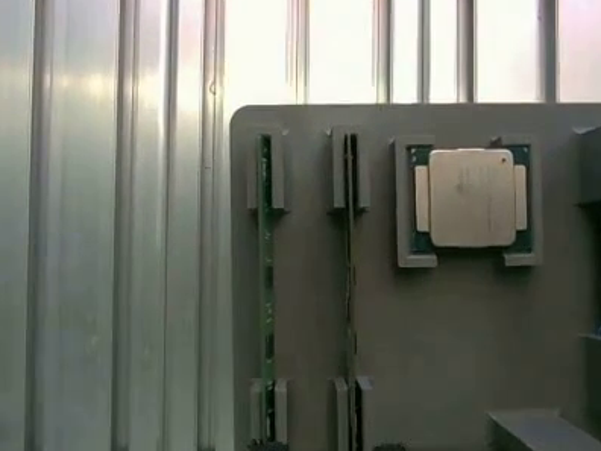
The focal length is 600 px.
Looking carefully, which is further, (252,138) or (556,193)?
(556,193)

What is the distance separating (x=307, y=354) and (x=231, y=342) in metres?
0.035

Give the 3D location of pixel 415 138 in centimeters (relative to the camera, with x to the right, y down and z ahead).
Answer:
(5.0, -3.8, 26.4)

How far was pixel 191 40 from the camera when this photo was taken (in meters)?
0.282

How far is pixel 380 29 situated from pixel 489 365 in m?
0.165

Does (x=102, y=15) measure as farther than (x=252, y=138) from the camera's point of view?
Yes

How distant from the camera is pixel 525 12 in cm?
28.7

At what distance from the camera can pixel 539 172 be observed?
26.3 cm

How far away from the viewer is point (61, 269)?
0.895ft

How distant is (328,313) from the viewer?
0.269m

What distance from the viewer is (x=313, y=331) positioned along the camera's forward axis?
0.268 m

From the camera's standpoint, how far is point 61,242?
274 mm

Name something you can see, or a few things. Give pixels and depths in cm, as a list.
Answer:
- outer ram stick [266, 307]: 25.1 cm
- square silver processor [471, 195]: 26.0 cm
- inner ram stick [348, 292]: 26.6 cm

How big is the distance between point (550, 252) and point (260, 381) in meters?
0.144

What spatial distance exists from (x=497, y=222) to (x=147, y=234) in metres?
0.157

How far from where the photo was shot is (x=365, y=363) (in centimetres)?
26.8

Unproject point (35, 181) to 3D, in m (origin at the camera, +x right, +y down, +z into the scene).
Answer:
(-0.122, -0.020, 0.275)
